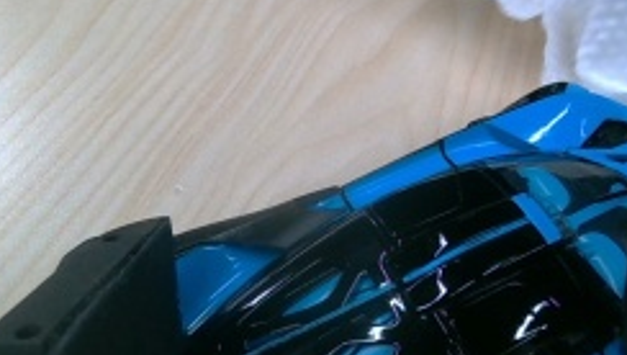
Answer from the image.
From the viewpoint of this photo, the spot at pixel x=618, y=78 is 15.0 cm away.
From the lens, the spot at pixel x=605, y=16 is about 14.4 cm away.
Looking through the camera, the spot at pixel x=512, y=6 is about 17.0 cm away.
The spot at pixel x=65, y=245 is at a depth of 14.3 cm.
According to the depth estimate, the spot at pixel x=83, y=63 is 18.3 cm from the camera.
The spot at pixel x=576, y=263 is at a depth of 9.7 cm.
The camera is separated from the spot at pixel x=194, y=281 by 9.2 cm.
